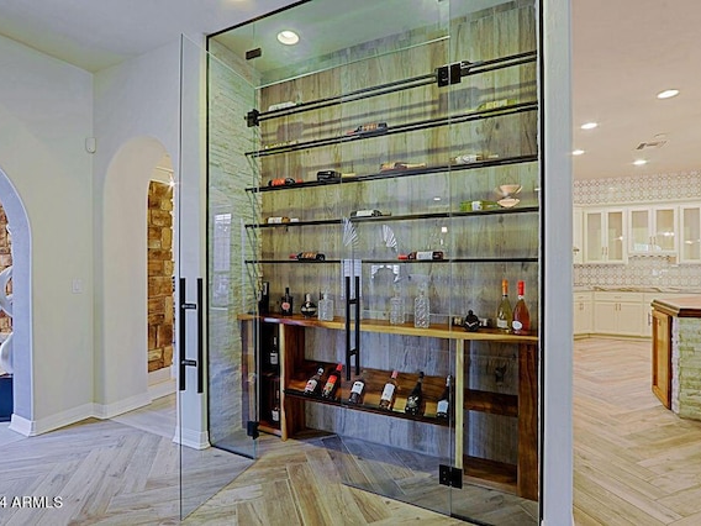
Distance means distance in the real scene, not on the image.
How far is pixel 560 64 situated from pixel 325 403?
255 centimetres

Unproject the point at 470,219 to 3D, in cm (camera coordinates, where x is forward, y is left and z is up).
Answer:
(266, -79, 29)

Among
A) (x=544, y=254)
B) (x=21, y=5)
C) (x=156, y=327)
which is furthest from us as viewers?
(x=156, y=327)

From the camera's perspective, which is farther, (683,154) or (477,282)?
(683,154)

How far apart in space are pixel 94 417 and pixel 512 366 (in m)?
3.57

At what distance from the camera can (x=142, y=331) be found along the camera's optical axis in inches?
162

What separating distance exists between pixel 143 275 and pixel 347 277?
2.35m

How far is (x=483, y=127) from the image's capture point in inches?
100

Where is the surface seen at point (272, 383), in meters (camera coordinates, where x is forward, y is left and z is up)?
(3.29, 0.62, -0.96)

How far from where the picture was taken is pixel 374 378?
9.87 ft

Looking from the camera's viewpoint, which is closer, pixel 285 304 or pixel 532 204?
pixel 532 204

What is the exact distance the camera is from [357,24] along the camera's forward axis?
2891 millimetres

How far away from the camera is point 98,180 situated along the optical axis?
3804 millimetres

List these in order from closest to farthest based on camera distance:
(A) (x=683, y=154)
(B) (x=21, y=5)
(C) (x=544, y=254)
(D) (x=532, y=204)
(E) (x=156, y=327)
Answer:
1. (C) (x=544, y=254)
2. (D) (x=532, y=204)
3. (B) (x=21, y=5)
4. (E) (x=156, y=327)
5. (A) (x=683, y=154)

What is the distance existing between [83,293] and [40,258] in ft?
1.51

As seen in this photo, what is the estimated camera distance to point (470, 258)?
265 centimetres

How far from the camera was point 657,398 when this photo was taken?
159 inches

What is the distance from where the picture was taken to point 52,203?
354 centimetres

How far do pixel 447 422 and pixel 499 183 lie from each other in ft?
5.05

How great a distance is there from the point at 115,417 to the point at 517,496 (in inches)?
132

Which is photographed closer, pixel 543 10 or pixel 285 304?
pixel 543 10

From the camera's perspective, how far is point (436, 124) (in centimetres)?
277

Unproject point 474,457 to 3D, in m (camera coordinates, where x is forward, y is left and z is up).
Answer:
(2.54, -0.78, -1.21)
